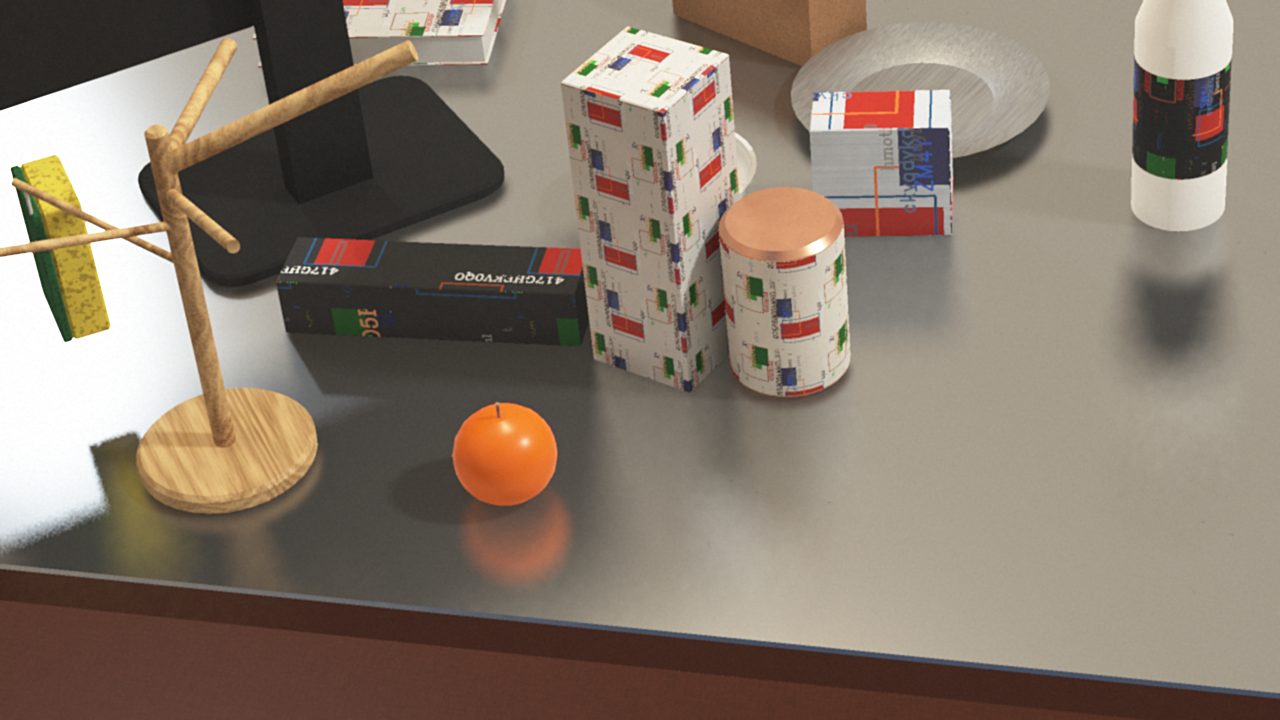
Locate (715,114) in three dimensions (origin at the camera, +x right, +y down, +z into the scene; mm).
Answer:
(44, -144, 1692)

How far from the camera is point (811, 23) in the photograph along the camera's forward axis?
202.2 cm

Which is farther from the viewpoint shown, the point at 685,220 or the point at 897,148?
the point at 897,148

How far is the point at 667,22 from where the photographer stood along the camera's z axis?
2.12 meters

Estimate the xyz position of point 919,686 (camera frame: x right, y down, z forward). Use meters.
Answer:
(0.153, 0.178, 1.578)

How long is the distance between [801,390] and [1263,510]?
11.26 inches

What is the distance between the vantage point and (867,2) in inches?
83.20

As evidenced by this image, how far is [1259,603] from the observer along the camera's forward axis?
1.58 meters

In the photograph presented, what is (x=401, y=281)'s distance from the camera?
1.81 metres

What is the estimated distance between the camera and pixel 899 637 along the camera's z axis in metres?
1.58

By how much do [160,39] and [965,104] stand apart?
54.9cm

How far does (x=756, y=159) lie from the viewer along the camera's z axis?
77.28 inches

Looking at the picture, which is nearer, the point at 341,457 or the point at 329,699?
the point at 341,457

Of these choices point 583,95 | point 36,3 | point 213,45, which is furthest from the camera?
point 213,45

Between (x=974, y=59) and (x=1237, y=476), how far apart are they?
1.540 ft

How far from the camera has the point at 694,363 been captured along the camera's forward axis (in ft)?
5.77

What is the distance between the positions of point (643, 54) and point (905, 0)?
468mm

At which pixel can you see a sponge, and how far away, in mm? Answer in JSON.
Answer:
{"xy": [62, 266], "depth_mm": 1740}
